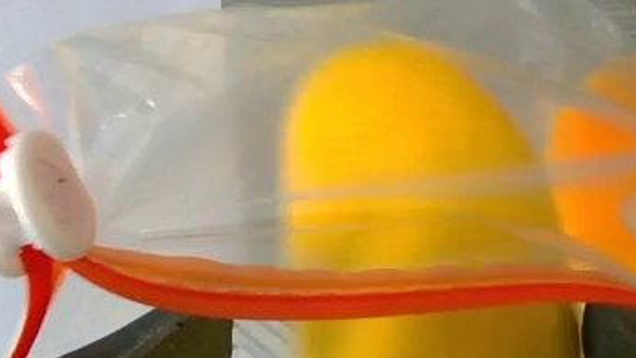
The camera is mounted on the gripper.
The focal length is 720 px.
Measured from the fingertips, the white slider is 7.6cm away.
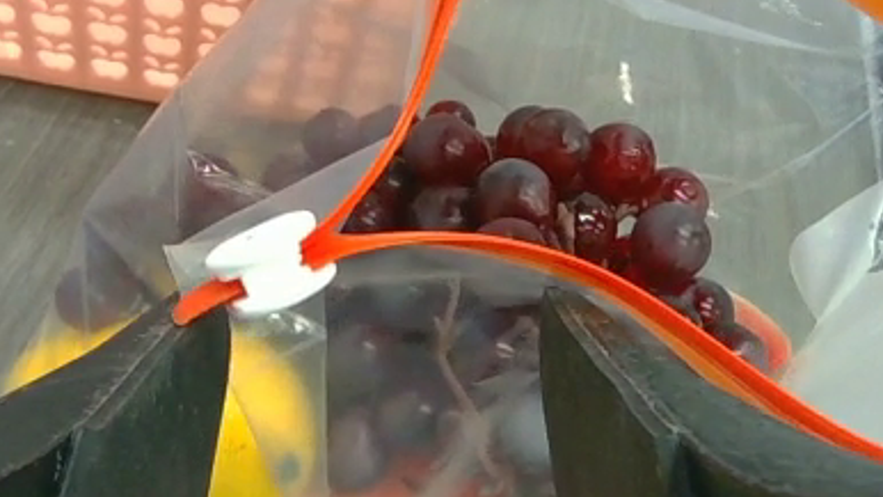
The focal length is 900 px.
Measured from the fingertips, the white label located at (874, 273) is 14.7cm away.
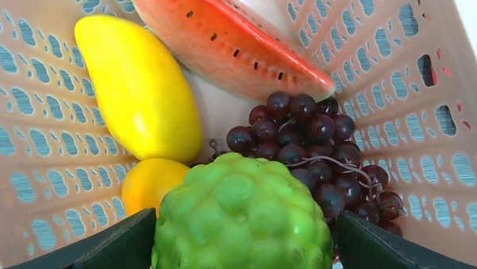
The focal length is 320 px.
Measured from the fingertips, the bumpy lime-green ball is 4.6cm away.
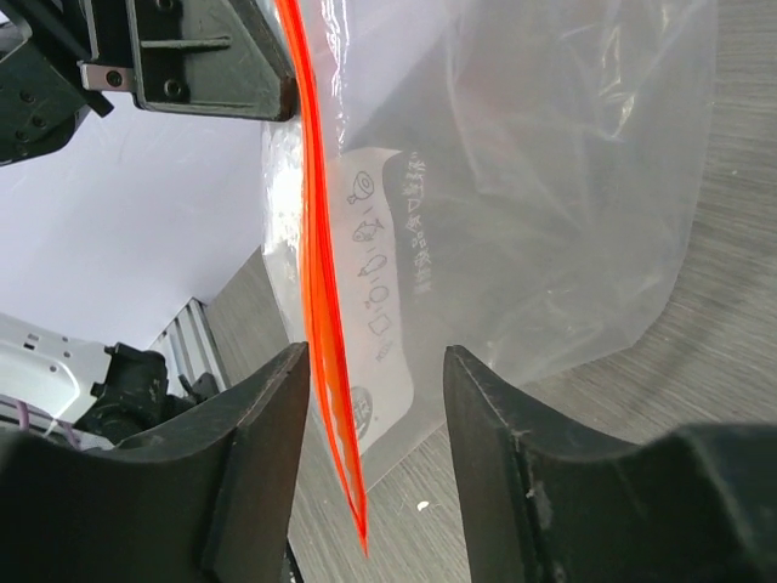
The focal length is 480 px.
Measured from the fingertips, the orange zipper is 2.9cm away.
